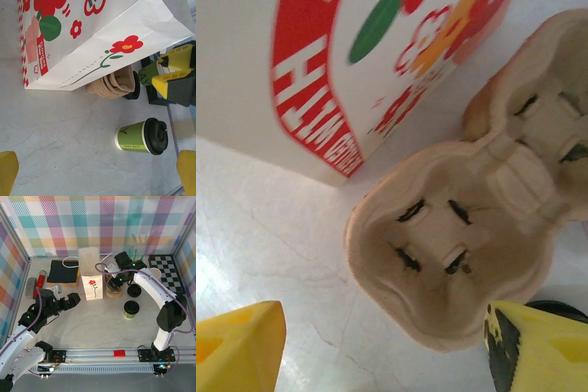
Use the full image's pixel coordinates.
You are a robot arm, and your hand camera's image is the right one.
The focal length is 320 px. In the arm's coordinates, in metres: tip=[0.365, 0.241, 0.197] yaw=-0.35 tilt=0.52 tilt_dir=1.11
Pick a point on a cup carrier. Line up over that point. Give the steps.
Cup carrier: pixel (448, 253)
Spot straight below the gripper: (375, 269)
Error right in the image ≈ 0.051 m
Error up in the image ≈ 0.004 m
Image right, in the arm's axes = (cos(yaw), sin(yaw)) = (cos(-0.35), sin(-0.35)) = (0.939, -0.343)
Image up, in the arm's axes = (-sin(yaw), cos(yaw)) = (0.343, 0.939)
Move = error right × image right + error up × image up = 0.051 × (0.939, -0.343) + 0.004 × (0.343, 0.939) = (0.049, -0.014) m
New position = tip + move = (0.365, 0.241) + (0.049, -0.014) = (0.414, 0.227) m
Length of the move = √(0.049² + (-0.014)²) = 0.051 m
Lined up to begin with (within 0.02 m)? 0.051 ≥ 0.02, so no
